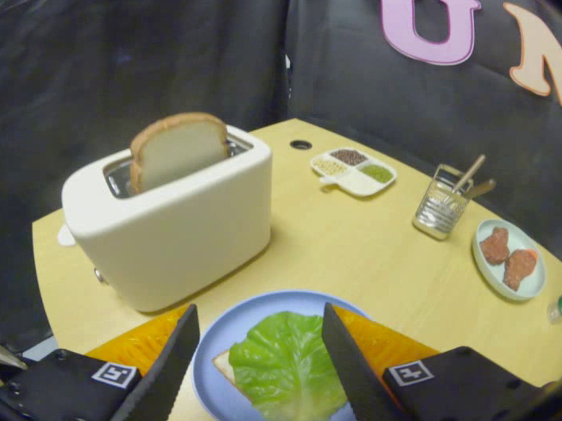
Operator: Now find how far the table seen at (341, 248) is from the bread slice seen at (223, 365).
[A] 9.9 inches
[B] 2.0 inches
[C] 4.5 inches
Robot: [A] 9.9 inches
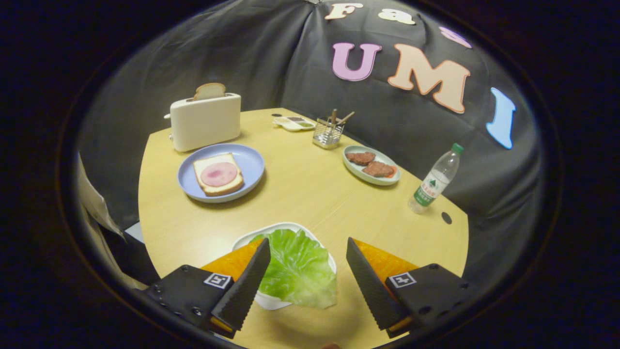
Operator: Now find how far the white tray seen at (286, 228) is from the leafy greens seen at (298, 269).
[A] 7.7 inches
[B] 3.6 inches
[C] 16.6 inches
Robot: [B] 3.6 inches
